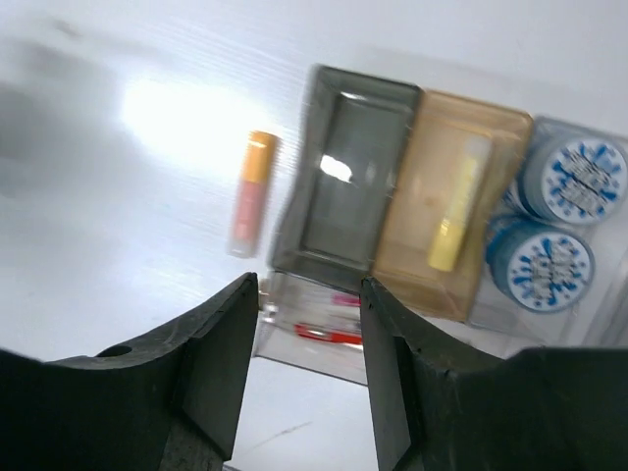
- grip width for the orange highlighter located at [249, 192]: 2.8 centimeters
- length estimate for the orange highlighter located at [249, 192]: 12.1 centimeters
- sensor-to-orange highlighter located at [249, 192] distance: 35.0 centimeters
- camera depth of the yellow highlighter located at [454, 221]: 32.9 centimeters
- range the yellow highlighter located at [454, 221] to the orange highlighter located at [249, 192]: 18.2 centimeters
